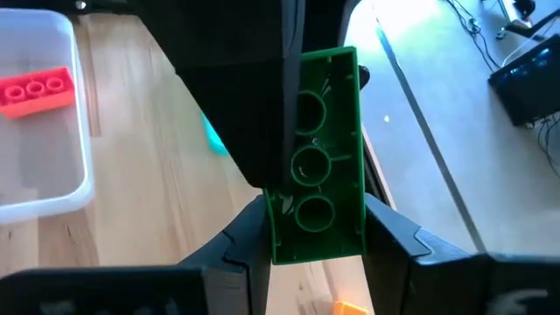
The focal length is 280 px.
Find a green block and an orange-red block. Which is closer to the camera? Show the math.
Green block: at (316, 206), depth ~ 9.1 cm
Orange-red block: at (36, 92), depth ~ 27.4 cm
Comparison: 9.1 < 27.4
Closer: green block
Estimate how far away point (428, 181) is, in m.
1.779
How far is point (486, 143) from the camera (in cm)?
211.5
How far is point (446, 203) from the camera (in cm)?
176.4
